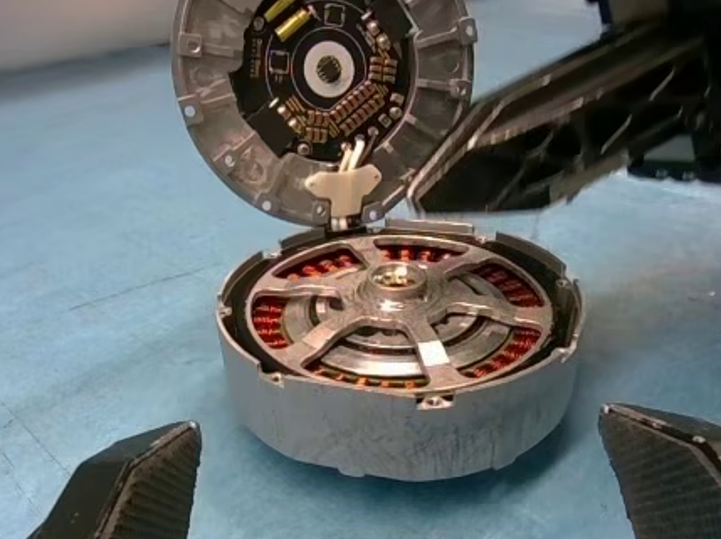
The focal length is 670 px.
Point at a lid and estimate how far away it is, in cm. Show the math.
Position in the image: (325, 57)
Endpoints: (175, 83), (471, 83)
Size in the image = 471 − 175 = 296 px
Real size ≈ 8.3 cm
Depth = focal length × real size / size in the image = 670 × 8.3 / 296 = 18.8 cm
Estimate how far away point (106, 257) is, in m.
0.249
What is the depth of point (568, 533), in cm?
14.1
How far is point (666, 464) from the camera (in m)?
0.086
